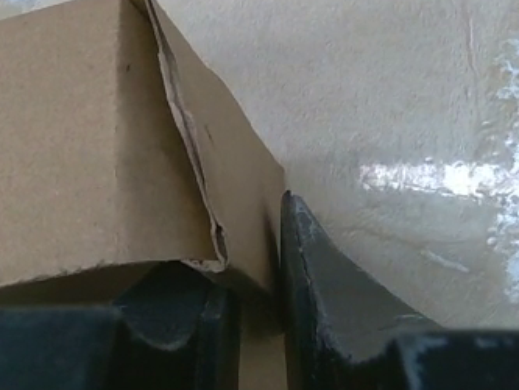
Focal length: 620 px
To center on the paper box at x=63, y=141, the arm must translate left.
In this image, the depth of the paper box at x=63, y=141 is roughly 9.1 cm.
